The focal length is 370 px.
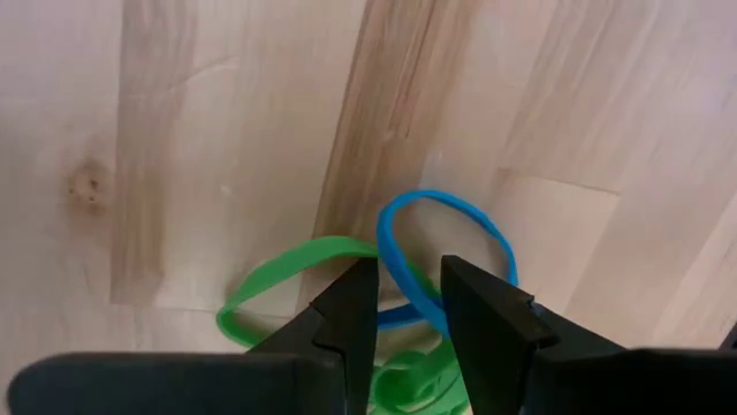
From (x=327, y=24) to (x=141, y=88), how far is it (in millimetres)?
42

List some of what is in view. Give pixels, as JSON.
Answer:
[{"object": "green band", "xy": [288, 283]}, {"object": "blue band", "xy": [443, 249]}]

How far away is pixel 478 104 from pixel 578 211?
5.0 cm

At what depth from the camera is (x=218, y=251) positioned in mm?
95

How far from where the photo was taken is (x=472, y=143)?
99 mm

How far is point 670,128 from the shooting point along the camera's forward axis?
111 mm

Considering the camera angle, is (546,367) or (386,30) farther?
(386,30)

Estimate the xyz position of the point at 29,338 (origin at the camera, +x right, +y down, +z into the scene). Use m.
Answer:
(-0.086, 0.032, 0.093)

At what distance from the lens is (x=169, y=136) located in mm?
83

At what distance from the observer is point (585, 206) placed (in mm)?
115

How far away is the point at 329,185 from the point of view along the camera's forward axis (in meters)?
0.10

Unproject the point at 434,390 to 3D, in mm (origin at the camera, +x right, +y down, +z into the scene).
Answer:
(19, 54, 112)

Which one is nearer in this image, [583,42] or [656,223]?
[583,42]

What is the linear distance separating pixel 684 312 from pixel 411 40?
15.2cm

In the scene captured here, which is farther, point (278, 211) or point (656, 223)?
point (656, 223)

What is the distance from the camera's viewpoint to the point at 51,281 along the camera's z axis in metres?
0.09

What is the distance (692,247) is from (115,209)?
0.18m

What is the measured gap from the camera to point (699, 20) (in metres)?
0.10
